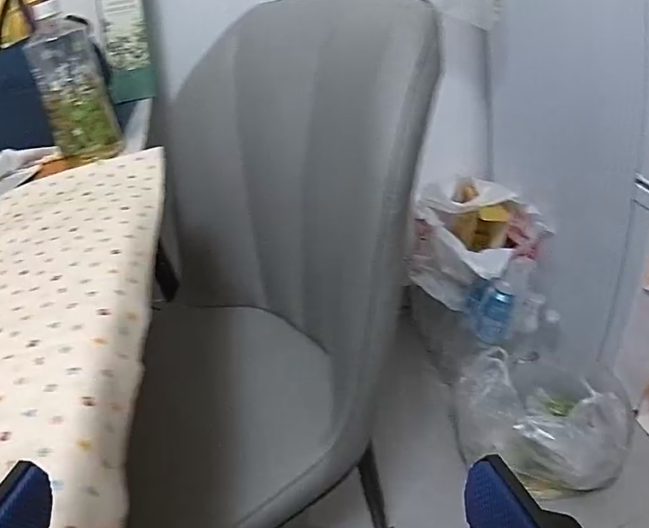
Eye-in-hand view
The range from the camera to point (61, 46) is 56.6 centimetres.
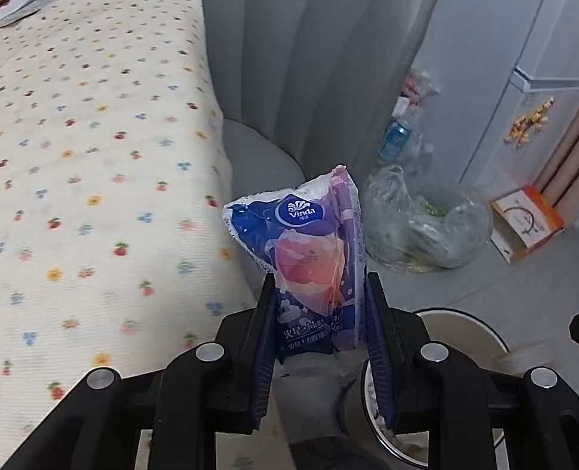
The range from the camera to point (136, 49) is 28.2 centimetres.
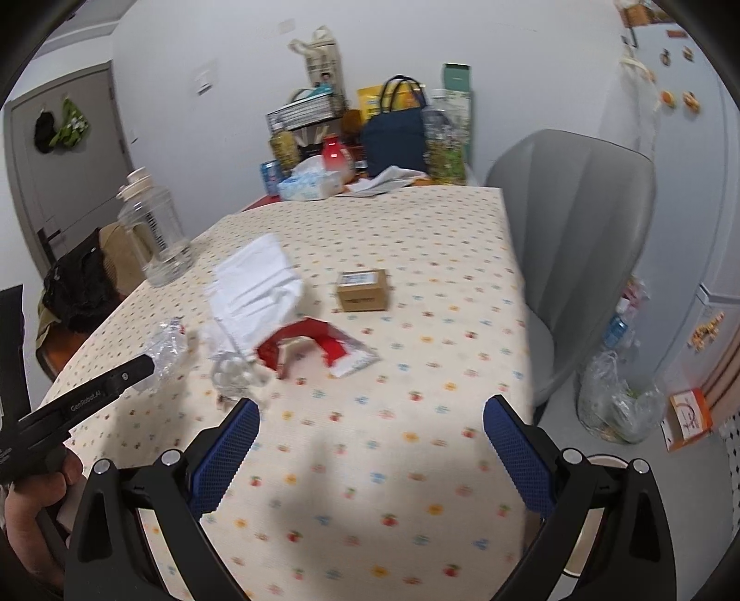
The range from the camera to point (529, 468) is 6.8 centimetres.
